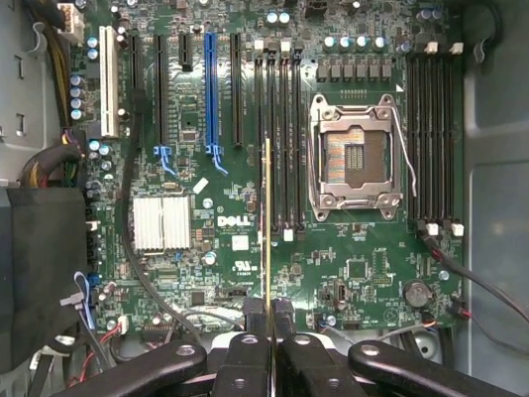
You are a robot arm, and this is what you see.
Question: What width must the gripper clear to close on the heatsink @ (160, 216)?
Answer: 1.8 inches

